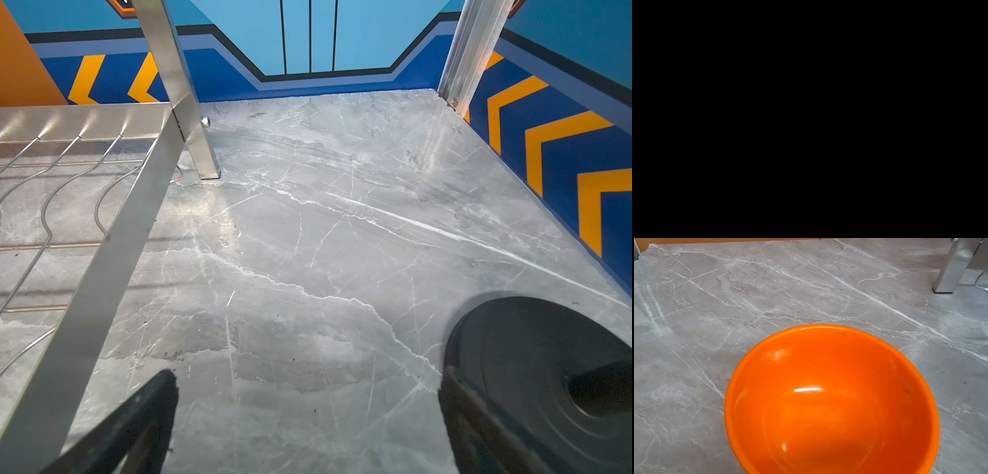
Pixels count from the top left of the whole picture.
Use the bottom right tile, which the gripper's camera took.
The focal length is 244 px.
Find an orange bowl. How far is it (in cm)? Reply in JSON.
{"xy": [830, 420], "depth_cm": 16.1}
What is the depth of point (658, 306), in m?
0.29
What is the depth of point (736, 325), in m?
0.26
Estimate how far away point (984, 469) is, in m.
0.16
